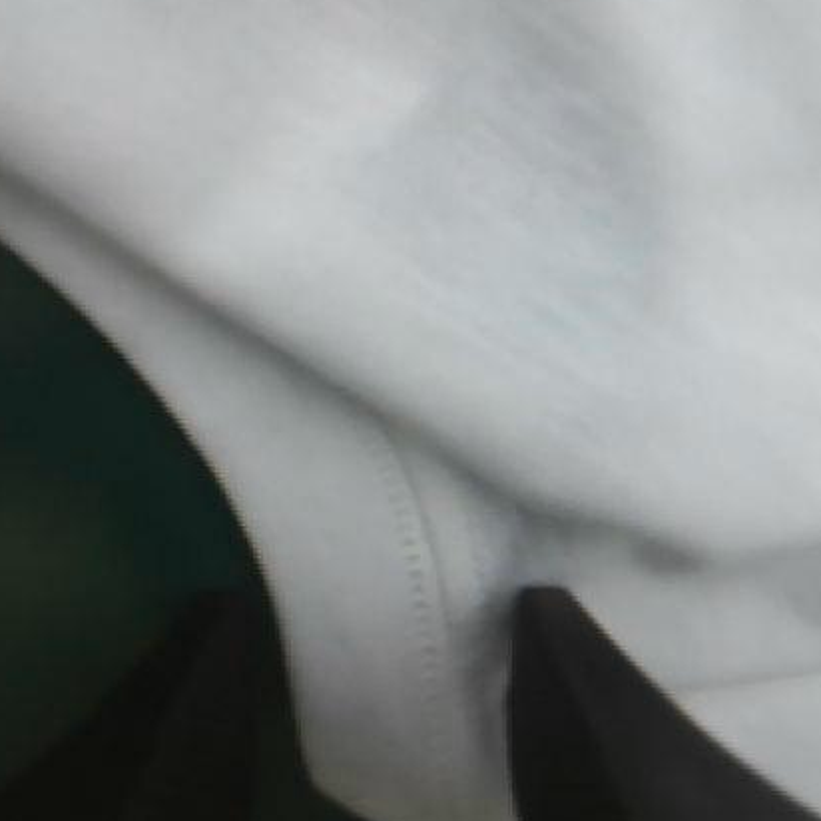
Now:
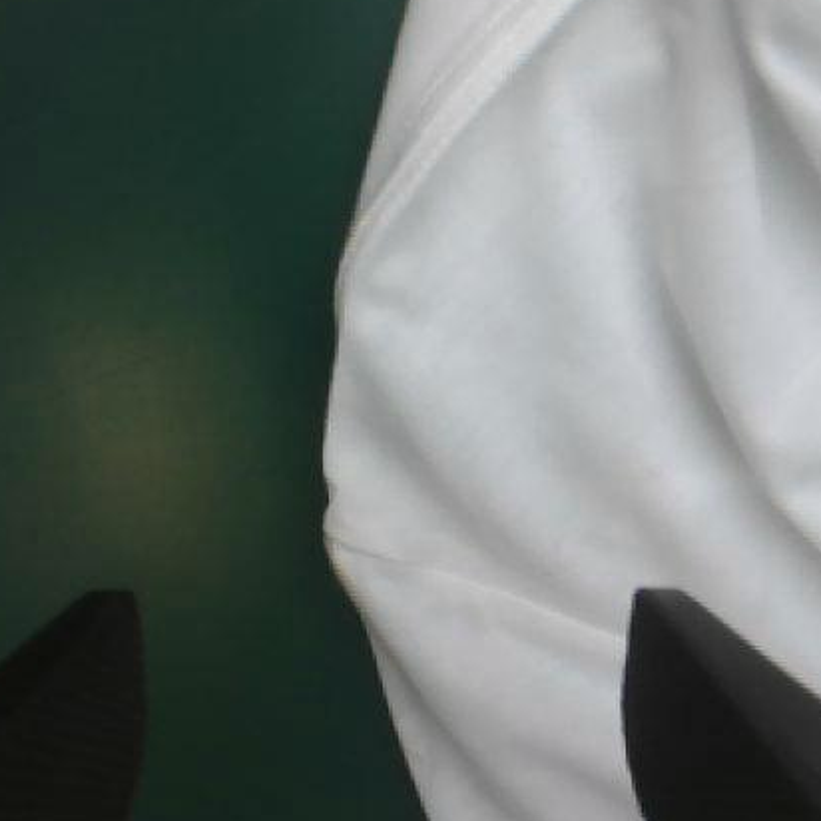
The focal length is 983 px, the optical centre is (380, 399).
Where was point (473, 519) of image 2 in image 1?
out of view
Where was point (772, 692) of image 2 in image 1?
on the gripper
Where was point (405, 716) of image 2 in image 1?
out of view
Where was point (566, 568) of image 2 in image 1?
out of view
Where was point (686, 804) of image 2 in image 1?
on the gripper
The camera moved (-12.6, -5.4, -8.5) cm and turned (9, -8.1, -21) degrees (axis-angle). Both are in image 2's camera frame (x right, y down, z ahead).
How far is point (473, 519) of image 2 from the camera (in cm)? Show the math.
Same point in image 1: out of view, so can't triangulate
Depth ~ 18.3 cm
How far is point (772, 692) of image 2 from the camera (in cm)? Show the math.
Same point in image 1: it moves with the camera, so can't triangulate
Depth ~ 9.1 cm
